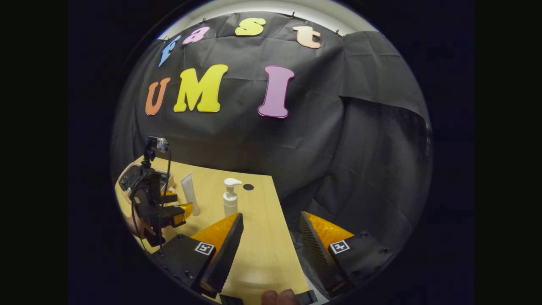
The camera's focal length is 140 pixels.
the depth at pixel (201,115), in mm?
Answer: roughly 644 mm
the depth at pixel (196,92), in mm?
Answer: roughly 594 mm
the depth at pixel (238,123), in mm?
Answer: roughly 674 mm
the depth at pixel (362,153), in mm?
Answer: roughly 657 mm
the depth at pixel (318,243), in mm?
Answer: roughly 73 mm
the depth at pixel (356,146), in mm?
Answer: roughly 696 mm
